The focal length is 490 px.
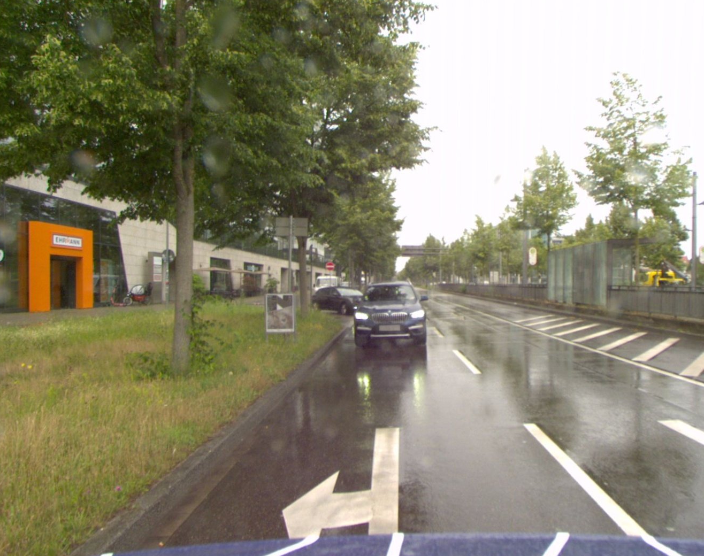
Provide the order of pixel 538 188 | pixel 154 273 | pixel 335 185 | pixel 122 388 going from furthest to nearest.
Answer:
1. pixel 154 273
2. pixel 538 188
3. pixel 335 185
4. pixel 122 388

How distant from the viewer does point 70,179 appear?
7.00 metres

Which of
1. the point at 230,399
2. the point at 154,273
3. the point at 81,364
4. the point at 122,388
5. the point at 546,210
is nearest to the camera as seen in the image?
the point at 230,399

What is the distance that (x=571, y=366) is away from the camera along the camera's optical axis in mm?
9050

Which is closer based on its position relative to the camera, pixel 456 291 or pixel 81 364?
pixel 81 364

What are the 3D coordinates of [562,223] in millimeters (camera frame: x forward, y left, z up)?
(24333, -11030, 2816)

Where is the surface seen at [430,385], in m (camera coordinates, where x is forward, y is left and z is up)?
(7.93, -1.36, -1.79)

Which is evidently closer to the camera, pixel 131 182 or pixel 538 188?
pixel 131 182

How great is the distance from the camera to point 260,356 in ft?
30.7

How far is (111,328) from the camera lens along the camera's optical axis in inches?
566

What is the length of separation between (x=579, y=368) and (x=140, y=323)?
1230cm

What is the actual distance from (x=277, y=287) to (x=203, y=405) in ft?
184

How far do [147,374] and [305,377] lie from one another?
250 centimetres

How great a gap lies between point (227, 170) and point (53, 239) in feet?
61.1

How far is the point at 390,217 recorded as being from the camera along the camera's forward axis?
3573 cm

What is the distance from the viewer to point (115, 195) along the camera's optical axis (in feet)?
24.8

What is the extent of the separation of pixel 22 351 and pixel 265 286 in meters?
51.8

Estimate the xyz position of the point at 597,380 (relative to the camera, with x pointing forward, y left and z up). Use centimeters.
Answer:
(771, -413, -171)

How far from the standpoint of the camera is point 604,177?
1630 centimetres

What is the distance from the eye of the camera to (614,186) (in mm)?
15788

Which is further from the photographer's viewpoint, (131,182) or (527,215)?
(527,215)

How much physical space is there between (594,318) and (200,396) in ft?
53.0

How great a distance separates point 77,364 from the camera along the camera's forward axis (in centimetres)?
874
